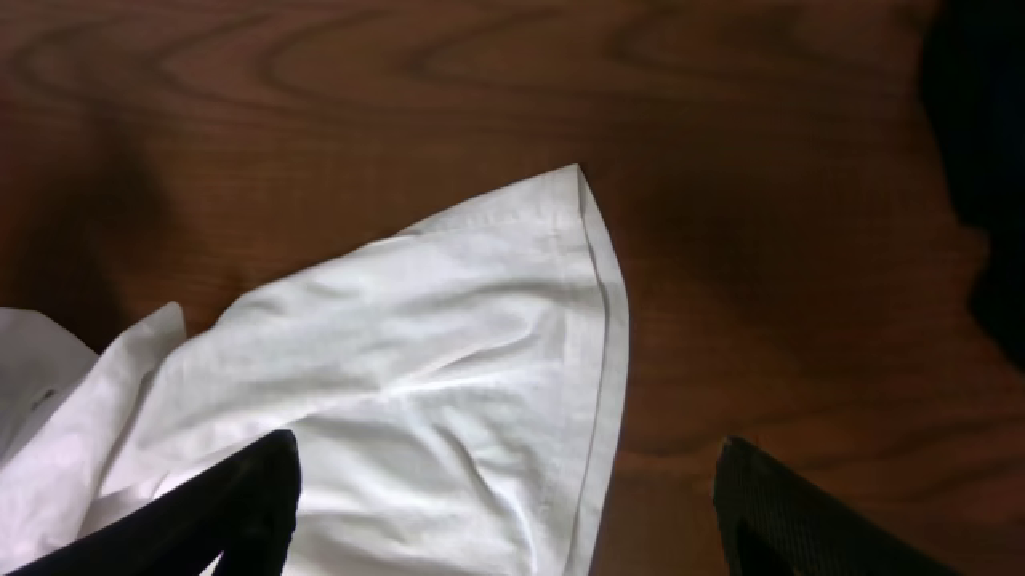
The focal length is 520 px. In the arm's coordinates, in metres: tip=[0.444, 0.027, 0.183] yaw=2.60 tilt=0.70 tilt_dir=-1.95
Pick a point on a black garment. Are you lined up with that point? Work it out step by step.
Black garment: at (972, 58)
Spot straight below the gripper: (559, 441)
Error right in the picture ~ 0.225 m
Error up in the picture ~ 0.198 m
Picture right, in the arm's axes = (cos(yaw), sin(yaw)) = (cos(2.60), sin(2.60)) = (-0.857, 0.516)
Picture up, in the arm's axes = (-sin(yaw), cos(yaw)) = (-0.516, -0.857)
Move = error right * picture right + error up * picture up = 0.225 * (-0.857, 0.516) + 0.198 * (-0.516, -0.857) = (-0.295, -0.054) m
Goal = tip + move = (0.444, 0.027) + (-0.295, -0.054) = (0.149, -0.027) m
Distance to move = sqrt((-0.295)**2 + (-0.054)**2) = 0.300 m
Lined up (within 0.02 m)? 0.300 >= 0.02, so no
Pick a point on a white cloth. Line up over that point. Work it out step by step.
White cloth: at (428, 352)
Spot straight below the gripper: (559, 441)
Error right in the picture ~ -0.074 m
Error up in the picture ~ 0.049 m
Picture right, in the arm's axes = (cos(yaw), sin(yaw)) = (cos(2.60), sin(2.60)) = (-0.857, 0.516)
Picture up, in the arm's axes = (-sin(yaw), cos(yaw)) = (-0.516, -0.857)
Move = error right * picture right + error up * picture up = -0.074 * (-0.857, 0.516) + 0.049 * (-0.516, -0.857) = (0.038, -0.080) m
Goal = tip + move = (0.444, 0.027) + (0.038, -0.080) = (0.482, -0.053) m
Distance to move = sqrt(0.038**2 + (-0.080)**2) = 0.089 m
Lined up to begin with (within 0.02 m)? 0.089 >= 0.02, so no
